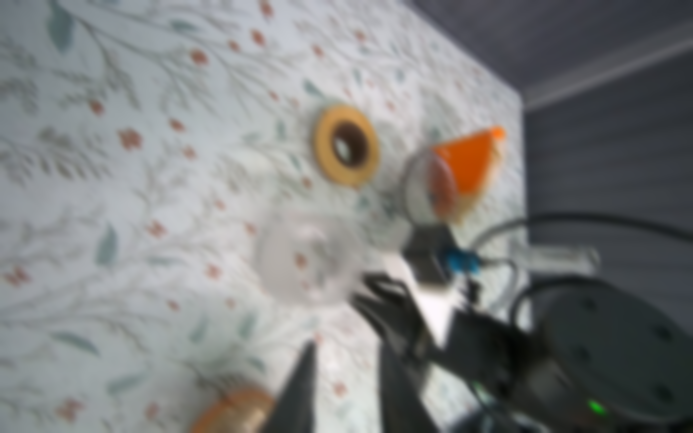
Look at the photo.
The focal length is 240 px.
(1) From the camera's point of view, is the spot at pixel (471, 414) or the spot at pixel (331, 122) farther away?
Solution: the spot at pixel (471, 414)
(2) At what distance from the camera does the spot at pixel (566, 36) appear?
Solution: around 21.6 inches
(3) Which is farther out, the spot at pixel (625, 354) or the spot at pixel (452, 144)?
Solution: the spot at pixel (452, 144)
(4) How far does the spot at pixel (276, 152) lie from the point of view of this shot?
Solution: around 11.6 inches
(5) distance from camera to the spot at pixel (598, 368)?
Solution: around 4.6 inches
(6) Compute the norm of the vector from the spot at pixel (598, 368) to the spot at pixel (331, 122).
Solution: around 11.8 inches
